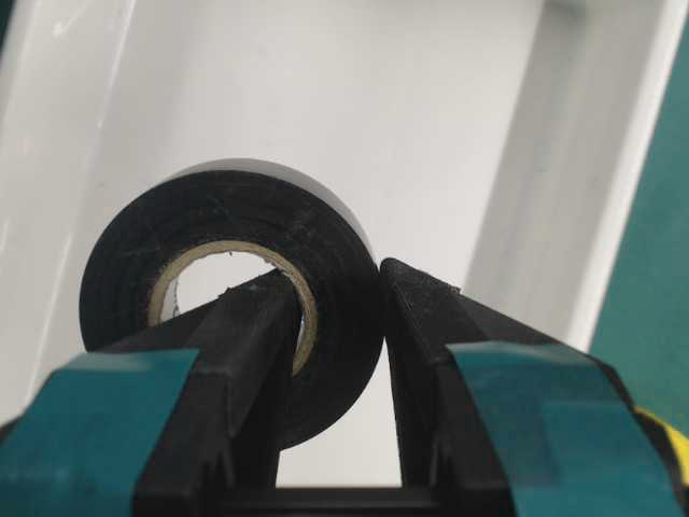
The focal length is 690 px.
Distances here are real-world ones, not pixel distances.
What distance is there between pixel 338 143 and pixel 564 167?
0.09 m

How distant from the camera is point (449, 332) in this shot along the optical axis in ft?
0.36

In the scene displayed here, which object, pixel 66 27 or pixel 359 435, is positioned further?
pixel 359 435

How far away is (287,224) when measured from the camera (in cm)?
13.9

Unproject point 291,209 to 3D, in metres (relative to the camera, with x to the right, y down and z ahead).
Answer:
(-0.009, -0.009, 0.138)

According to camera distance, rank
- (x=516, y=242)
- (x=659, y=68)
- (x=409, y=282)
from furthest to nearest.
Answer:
(x=516, y=242)
(x=659, y=68)
(x=409, y=282)

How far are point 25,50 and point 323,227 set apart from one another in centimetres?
17.2

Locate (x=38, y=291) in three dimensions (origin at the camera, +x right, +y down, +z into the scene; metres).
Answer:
(-0.121, 0.015, 0.278)

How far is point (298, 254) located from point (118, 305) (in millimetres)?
39

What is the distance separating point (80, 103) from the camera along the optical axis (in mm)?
276

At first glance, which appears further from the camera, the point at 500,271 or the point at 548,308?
the point at 500,271

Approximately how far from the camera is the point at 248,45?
284 mm

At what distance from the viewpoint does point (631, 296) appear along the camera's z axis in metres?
0.28

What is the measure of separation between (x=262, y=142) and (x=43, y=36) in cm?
9.1

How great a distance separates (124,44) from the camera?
285mm

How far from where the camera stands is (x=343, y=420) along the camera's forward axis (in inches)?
11.27

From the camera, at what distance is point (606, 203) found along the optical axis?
0.792ft

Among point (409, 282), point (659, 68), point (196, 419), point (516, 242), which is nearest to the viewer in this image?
point (196, 419)

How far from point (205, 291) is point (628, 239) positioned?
176 mm

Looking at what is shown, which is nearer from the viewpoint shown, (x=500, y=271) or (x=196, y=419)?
(x=196, y=419)

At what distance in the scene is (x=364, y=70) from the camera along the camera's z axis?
0.28 meters

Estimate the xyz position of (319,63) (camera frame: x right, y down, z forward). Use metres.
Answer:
(-0.007, -0.079, 0.283)

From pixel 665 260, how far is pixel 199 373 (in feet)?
0.80
